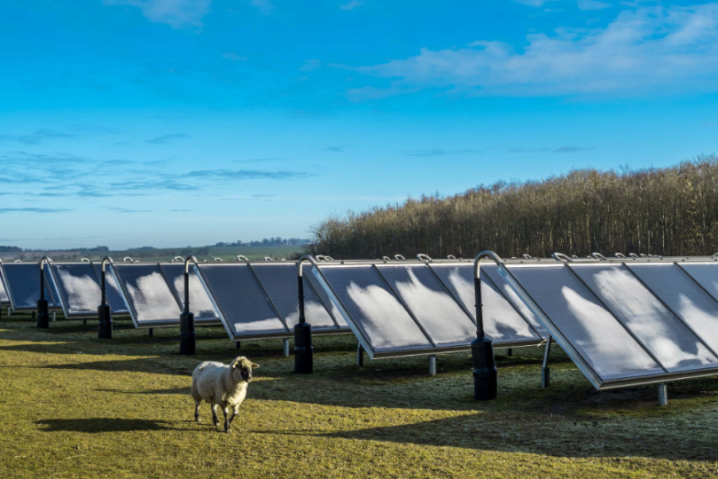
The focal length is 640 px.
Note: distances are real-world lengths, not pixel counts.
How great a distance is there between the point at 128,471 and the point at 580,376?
28.7ft

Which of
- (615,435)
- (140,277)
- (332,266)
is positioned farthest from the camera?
(140,277)

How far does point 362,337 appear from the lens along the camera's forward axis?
12.0 metres

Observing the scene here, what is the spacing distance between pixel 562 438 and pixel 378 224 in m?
55.6

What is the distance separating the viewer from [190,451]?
7457 millimetres

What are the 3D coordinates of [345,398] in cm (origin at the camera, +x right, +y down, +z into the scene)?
(-23, 269, 1077)

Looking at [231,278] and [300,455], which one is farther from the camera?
[231,278]

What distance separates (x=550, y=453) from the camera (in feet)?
23.6

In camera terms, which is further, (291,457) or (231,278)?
(231,278)

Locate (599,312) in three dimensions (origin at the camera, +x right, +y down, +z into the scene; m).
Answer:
(3.99, 1.21, 10.58)

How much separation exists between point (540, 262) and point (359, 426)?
16.1ft

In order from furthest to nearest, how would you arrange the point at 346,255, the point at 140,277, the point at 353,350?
the point at 346,255
the point at 140,277
the point at 353,350

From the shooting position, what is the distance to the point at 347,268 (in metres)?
14.1

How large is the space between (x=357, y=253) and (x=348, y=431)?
55.7 metres

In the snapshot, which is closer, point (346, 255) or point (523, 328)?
point (523, 328)

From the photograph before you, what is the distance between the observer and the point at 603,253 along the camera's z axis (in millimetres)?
42938

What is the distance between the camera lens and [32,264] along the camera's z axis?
109 feet

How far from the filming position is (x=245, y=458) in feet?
23.5

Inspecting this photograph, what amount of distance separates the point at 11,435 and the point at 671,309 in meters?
10.5

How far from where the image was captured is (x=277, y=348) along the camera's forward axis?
18.4 meters

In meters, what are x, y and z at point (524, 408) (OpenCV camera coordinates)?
(2.54, 2.59, 9.78)

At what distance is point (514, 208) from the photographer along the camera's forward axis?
4975 cm

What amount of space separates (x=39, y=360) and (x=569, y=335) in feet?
41.7
